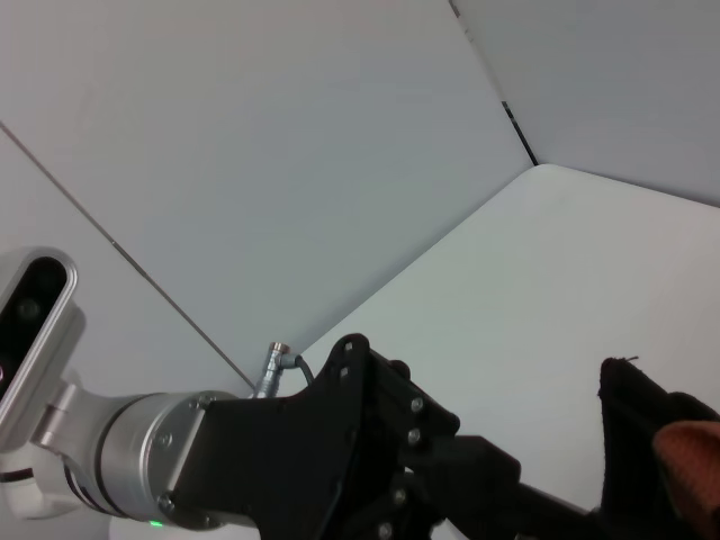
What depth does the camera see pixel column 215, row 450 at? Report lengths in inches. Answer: 10
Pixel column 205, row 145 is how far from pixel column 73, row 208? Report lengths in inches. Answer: 5
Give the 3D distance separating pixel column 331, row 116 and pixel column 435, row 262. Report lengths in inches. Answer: 7
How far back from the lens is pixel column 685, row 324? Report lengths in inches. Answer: 19
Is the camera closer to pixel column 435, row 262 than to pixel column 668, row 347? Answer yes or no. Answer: No.
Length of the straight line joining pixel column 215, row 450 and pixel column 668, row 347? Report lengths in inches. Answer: 13
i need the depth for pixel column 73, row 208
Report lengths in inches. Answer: 24
